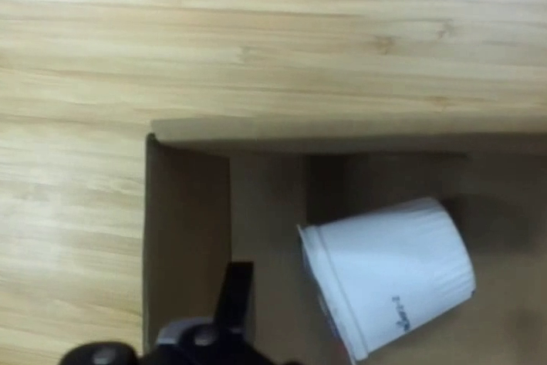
Prompt: The cup should sit in the middle of the final image. Adding canvas is not allowed, only trimming: which side, right or left?
A. left
B. right
Response: A. left

Prompt: If an object sitting exactly at the photo's centre swapped places with the cup, which way would the cup move, left or right?
A. left
B. right
Response: A. left

